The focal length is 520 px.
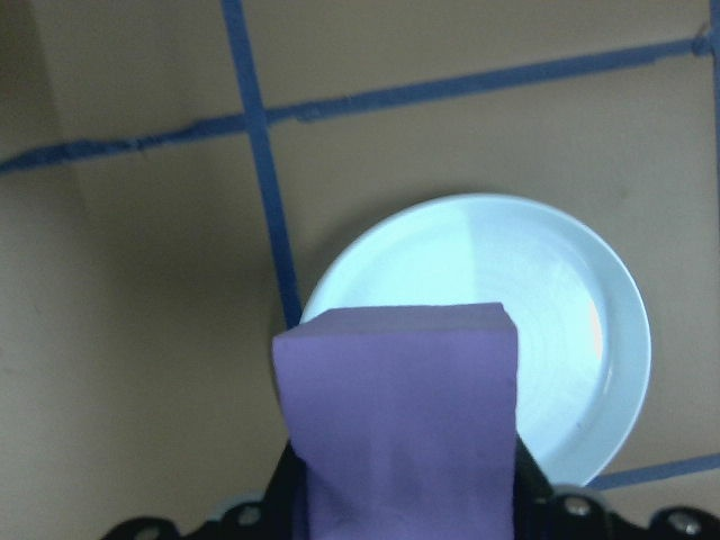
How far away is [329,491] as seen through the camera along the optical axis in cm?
13.4

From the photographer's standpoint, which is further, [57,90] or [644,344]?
[644,344]

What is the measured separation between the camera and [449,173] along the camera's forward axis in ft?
0.892

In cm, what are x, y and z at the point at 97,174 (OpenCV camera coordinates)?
(-13.6, -4.8, 26.4)

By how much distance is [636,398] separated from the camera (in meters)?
0.290

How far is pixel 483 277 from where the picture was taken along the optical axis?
0.279 meters

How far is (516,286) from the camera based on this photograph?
281 millimetres

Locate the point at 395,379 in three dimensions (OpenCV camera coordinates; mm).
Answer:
(7, 27, 126)

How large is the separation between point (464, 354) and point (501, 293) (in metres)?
0.167

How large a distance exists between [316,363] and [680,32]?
0.264 m

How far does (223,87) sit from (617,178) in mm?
209

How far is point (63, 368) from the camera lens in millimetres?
282

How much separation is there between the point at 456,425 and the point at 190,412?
0.206m

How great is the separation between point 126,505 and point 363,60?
0.279 metres

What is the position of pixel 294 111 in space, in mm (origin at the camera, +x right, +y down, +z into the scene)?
(-36, -80, 264)

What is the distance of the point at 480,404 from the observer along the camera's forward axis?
4.90 inches

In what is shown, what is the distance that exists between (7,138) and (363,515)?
0.833ft

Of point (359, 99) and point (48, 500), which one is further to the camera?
point (48, 500)

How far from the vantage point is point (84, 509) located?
11.71 inches

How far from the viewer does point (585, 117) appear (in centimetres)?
27.0

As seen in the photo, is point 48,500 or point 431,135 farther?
point 48,500
